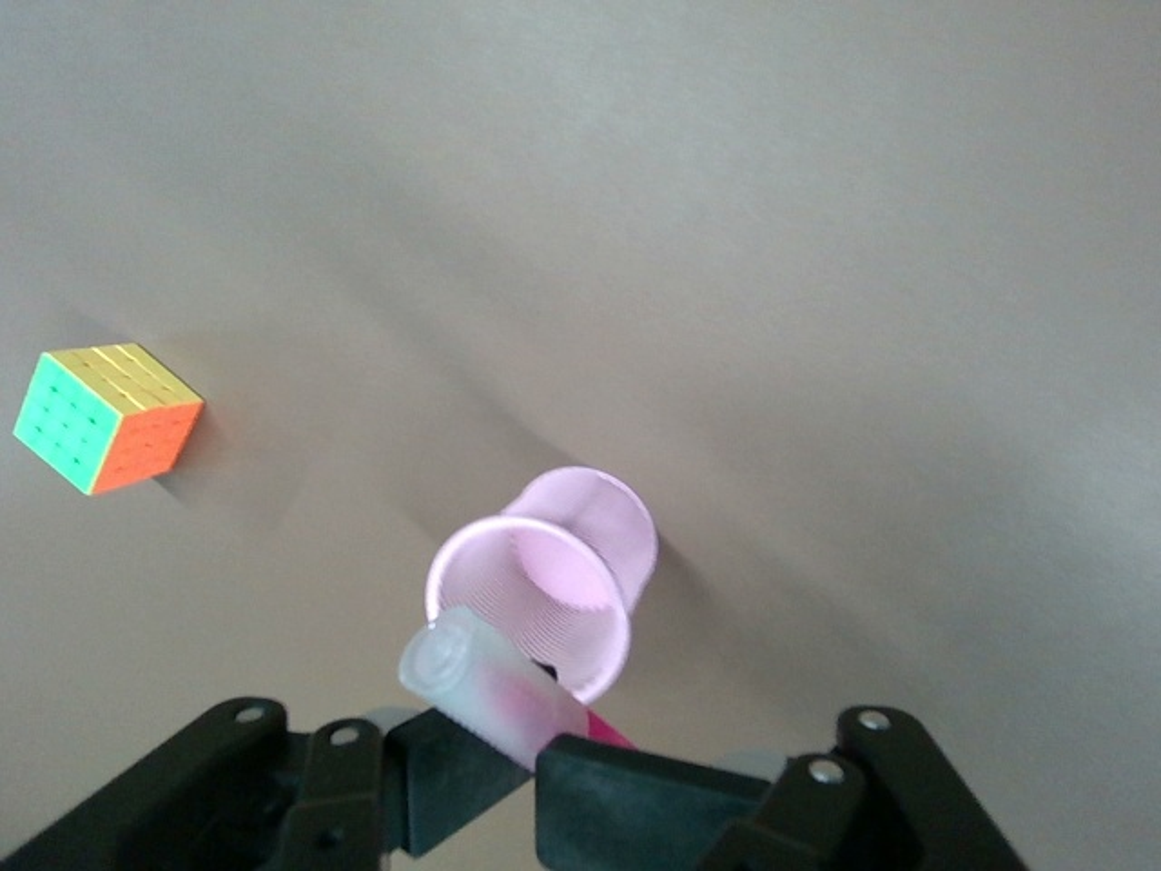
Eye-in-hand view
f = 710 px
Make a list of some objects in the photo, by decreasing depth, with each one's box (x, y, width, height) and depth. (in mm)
pink mesh cup: [426, 466, 233, 238], 387 mm
colorful puzzle cube: [15, 343, 190, 151], 383 mm

